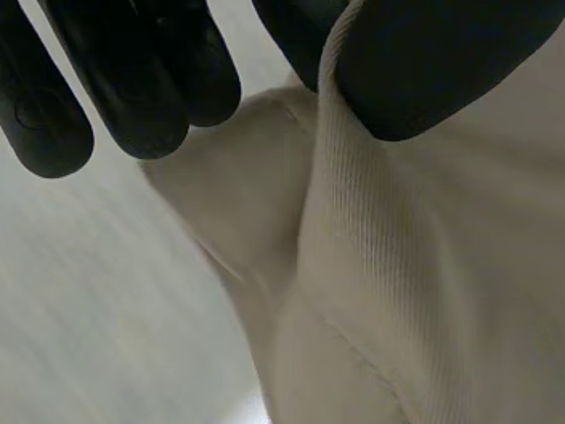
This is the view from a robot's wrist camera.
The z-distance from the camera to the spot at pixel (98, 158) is 0.636 m.
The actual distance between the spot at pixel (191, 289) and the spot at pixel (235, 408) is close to 0.131 m.
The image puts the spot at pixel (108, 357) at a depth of 0.626 m.
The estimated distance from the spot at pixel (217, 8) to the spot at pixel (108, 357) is 0.396 m.
